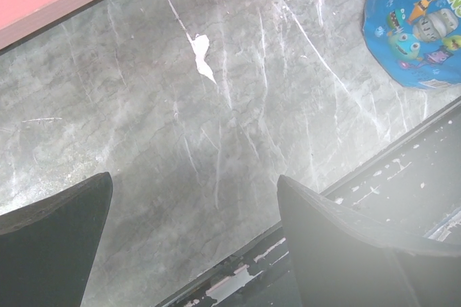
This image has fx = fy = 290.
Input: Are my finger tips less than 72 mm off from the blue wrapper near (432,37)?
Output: no
